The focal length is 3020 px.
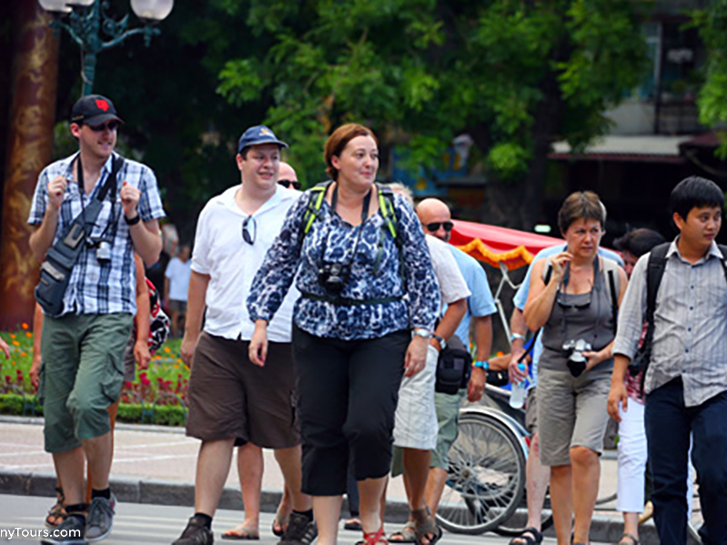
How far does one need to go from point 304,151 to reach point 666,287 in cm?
3343

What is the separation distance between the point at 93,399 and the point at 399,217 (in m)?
1.65

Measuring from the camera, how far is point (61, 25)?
3376cm

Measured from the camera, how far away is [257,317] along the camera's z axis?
43.7 feet

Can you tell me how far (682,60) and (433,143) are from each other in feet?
70.1

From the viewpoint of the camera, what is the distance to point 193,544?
13916 mm

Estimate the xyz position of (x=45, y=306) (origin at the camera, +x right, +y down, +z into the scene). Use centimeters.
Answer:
(-148, 16, 1400)

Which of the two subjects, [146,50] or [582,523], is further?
[146,50]

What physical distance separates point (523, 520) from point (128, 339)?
544cm

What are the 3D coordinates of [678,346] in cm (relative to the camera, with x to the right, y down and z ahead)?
(143, 33, 1370)

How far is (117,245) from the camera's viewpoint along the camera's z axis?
560 inches

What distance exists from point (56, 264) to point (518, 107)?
35.7m

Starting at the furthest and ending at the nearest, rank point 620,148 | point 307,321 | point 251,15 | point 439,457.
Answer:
point 620,148, point 251,15, point 439,457, point 307,321

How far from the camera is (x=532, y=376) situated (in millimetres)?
17638

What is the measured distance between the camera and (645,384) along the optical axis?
14059 mm

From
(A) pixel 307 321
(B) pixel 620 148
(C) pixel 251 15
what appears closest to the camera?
(A) pixel 307 321

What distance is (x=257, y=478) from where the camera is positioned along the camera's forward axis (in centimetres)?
1566

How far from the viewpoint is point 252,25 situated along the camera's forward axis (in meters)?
50.4

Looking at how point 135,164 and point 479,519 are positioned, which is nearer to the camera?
point 135,164

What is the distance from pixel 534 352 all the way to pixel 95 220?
14.7ft

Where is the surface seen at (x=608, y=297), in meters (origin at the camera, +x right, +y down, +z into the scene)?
(1.26, 0.13, 15.58)

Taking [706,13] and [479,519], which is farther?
[706,13]

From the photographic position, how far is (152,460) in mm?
22661
